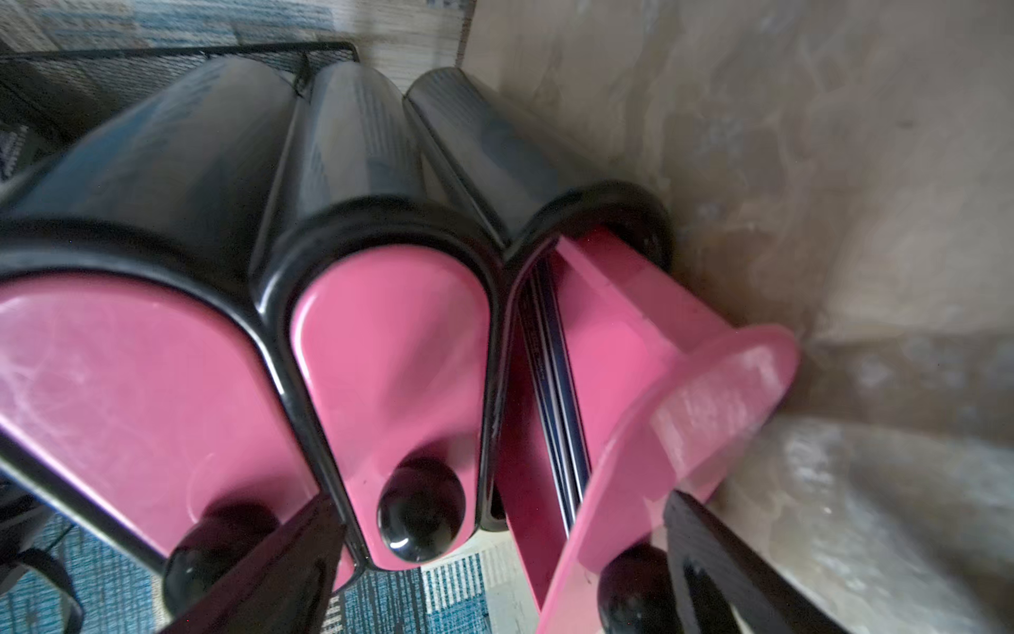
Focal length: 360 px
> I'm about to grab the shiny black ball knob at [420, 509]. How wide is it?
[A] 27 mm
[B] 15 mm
[A]
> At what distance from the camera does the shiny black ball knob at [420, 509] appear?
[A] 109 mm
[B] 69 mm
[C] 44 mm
[A]
